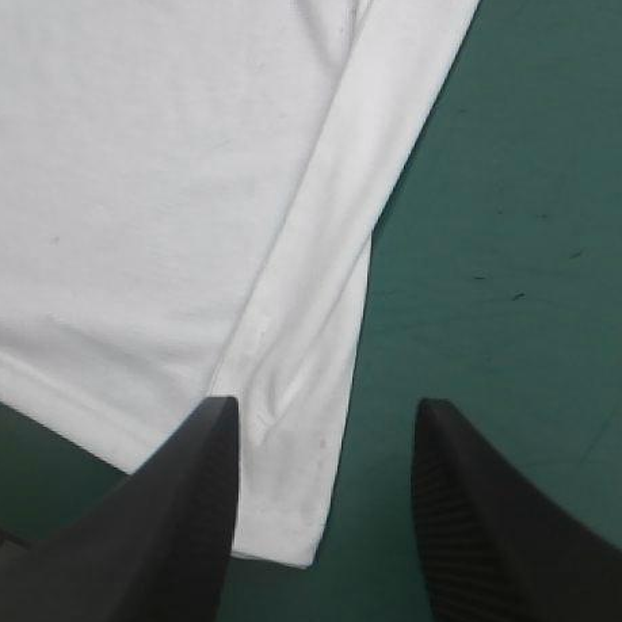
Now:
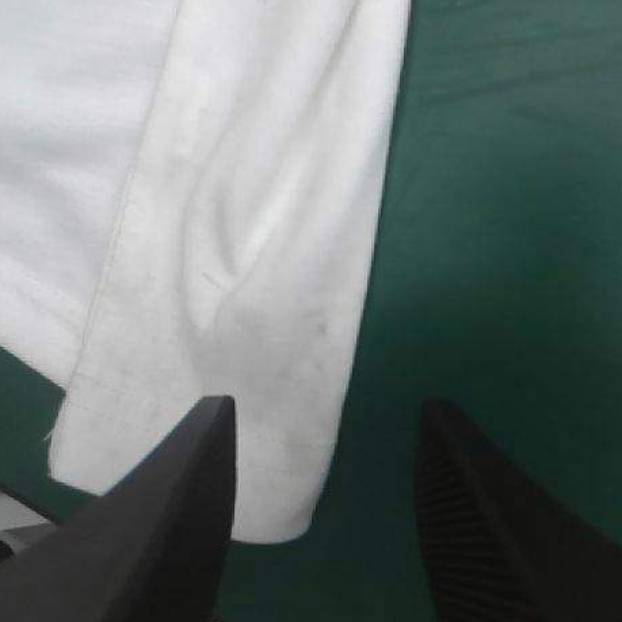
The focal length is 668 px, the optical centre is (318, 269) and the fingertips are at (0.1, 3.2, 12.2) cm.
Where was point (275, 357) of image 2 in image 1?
[297, 459]
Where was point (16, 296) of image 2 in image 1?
[132, 439]
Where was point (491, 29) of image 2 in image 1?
[402, 302]
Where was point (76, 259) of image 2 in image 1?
[174, 415]
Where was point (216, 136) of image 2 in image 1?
[269, 345]
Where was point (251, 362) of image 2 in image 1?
[283, 463]
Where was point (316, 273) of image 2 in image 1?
[320, 412]
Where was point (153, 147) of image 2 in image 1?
[234, 350]
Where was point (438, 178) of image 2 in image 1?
[380, 367]
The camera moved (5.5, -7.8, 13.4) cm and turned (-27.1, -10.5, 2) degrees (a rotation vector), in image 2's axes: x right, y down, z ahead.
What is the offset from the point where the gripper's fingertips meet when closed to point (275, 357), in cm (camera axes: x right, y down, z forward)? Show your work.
Match in image 1: (297, 459)
Lens distortion: small
Without the rotation = (297, 459) rotated by (27.1, 10.5, -2) degrees = (423, 134)
Disparity in y = 134 - 357 = -223 px
Pixels from centre = 134 - 269 = -135 px
Depth = (focal length * move down - pixels from centre * move ahead) / disparity = (668 * (-7.8) - (-135) * 13.4) / (-223) = (-5210.4 - (-1809)) / (-223) = -3401.4 / (-223) = 15.3 cm
Right of the camera = (x - centre x) * depth / focal length = (275 - 318) * 15.3 / 668 = -1.0 cm
Down from the camera = (y - centre y) * depth / focal length = (357 - 269) * 15.3 / 668 = 2.0 cm
Offset = (right, down, depth) - fingertips = (-1.0, 2.0, 15.3) - (0.1, 3.2, 12.2) = (-1.1, -1.2, 3.1) cm
Between the fingers? no
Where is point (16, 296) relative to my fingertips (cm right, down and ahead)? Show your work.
Match in image 1: (132, 439)
Lens distortion: small
Without the rotation = (132, 439) rotated by (27.1, 10.5, -2) degrees = (262, 120)
Disparity in x = 262 - 16 = 246 px
Pixels from centre = 262 - 318 = -56 px
Depth = (focal length * move right - pixels from centre * move ahead) / disparity = (668 * 5.5 - (-56) * 13.4) / 246 = (3674 - (-750.4)) / 246 = 4424.4 / 246 = 18.0 cm
Right of the camera = (x - centre x) * depth / focal length = (16 - 318) * 18.0 / 668 = -8.1 cm
Down from the camera = (y - centre y) * depth / focal length = (296 - 269) * 18.0 / 668 = 0.7 cm
Offset = (right, down, depth) - fingertips = (-8.1, 0.7, 18.0) - (0.1, 3.2, 12.2) = (-8.2, -2.5, 5.8) cm
Between the fingers? no
